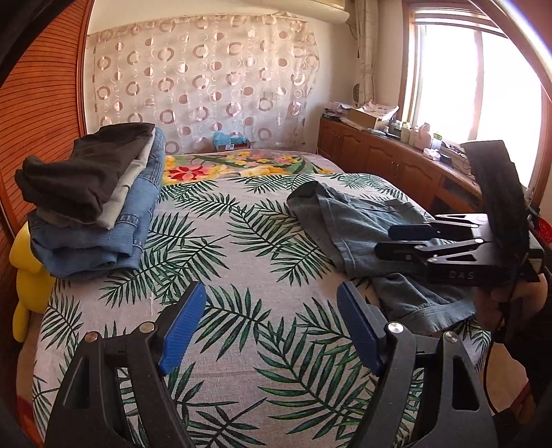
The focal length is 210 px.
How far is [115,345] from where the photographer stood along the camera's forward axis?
0.059 meters

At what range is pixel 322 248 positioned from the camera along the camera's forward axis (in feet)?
0.873

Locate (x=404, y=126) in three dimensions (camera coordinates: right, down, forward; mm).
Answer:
(1161, -915, 1419)

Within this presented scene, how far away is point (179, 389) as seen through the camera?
0.122 m

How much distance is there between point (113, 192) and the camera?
178 mm

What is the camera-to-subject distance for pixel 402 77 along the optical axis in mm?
1274

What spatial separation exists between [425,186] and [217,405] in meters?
1.506

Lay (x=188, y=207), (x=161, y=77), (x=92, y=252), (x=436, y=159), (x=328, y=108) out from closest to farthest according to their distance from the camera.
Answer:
(x=92, y=252)
(x=188, y=207)
(x=436, y=159)
(x=161, y=77)
(x=328, y=108)

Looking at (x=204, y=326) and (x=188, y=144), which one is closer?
(x=204, y=326)

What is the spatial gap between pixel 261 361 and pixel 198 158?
1.279 meters

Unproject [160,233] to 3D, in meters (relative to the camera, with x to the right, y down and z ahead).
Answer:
(-0.151, 0.002, 0.268)

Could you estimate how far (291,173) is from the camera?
113.8 cm

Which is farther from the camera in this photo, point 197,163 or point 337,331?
point 197,163

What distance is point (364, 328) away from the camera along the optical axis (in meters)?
0.074

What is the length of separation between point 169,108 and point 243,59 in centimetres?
80.9

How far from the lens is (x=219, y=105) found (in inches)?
66.27

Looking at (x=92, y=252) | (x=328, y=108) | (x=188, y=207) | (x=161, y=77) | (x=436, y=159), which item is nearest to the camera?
(x=92, y=252)

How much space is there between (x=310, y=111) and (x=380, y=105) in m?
0.732

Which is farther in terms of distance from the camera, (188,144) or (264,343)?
(188,144)

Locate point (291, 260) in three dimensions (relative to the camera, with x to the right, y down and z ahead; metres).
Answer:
(0.024, 0.033, 0.247)

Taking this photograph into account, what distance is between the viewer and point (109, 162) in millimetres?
174

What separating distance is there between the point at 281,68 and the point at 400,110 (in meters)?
1.179

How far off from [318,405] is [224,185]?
0.365 meters
